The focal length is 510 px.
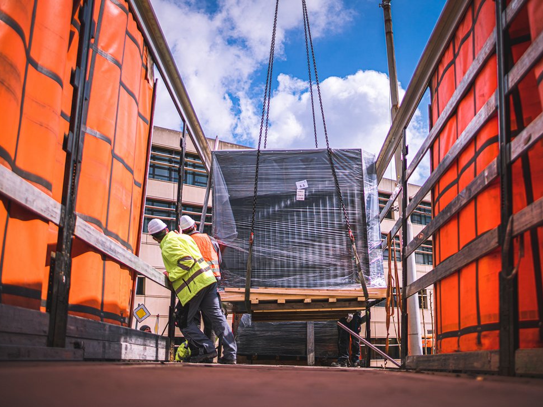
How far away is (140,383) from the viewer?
1.44m

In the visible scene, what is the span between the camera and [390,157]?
22.2 ft

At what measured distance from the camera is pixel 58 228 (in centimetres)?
293

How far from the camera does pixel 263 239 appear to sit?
647cm

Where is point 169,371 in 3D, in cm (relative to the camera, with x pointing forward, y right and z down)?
(205, -41, 67)

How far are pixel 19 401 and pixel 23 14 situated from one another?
2.19 m

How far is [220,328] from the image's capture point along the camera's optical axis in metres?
5.38

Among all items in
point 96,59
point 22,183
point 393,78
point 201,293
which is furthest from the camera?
point 393,78

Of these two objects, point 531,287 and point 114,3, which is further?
point 114,3

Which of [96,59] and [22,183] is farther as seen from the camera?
[96,59]

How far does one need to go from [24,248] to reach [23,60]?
929 mm

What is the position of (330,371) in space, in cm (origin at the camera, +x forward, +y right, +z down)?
(296, 34, 97)

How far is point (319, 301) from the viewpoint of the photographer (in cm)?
595

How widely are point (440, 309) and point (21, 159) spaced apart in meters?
3.18

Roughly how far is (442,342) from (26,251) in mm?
2996

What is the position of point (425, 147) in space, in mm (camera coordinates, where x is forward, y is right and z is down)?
(4689, 1419, -521)

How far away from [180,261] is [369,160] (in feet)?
10.3

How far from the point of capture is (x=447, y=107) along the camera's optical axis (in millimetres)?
4037

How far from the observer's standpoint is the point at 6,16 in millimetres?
2418

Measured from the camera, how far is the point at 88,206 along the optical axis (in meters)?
3.51

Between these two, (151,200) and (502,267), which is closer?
(502,267)

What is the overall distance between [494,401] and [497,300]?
183 centimetres

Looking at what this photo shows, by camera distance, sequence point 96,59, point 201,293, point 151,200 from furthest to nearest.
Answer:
point 151,200 > point 201,293 > point 96,59
